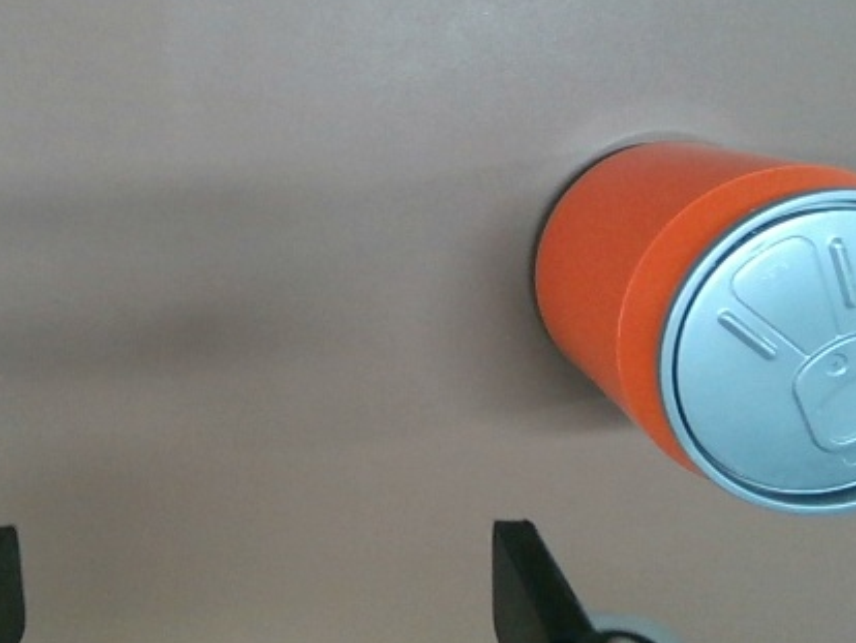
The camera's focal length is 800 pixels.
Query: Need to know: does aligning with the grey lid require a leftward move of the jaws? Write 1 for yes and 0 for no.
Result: 0
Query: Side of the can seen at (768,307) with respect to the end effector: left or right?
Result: It's right for the can seen at (768,307).
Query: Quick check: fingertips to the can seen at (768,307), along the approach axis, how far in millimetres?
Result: Looks like 213 millimetres.
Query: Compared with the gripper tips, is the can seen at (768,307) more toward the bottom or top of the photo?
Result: The can seen at (768,307) is closer to the top edge than the gripper tips.
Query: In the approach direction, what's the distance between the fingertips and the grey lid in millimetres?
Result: 214 millimetres more.
